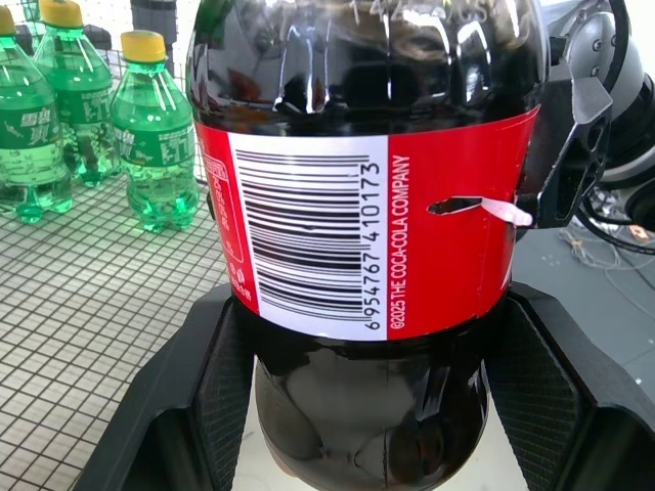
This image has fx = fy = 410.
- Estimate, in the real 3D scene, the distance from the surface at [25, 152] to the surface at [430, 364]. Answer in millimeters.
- About 364 millimeters apart.
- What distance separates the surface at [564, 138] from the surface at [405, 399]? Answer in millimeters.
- They're about 56 millimeters apart.
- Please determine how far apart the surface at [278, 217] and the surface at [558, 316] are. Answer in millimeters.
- approx 52 millimeters
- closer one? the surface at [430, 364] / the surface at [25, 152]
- Going with the surface at [430, 364].
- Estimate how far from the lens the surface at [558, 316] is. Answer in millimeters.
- The surface at [558, 316] sits about 72 millimeters away.
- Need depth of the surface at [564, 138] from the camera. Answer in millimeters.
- Looks like 74 millimeters.
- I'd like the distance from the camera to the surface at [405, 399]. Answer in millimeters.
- Roughly 74 millimeters.
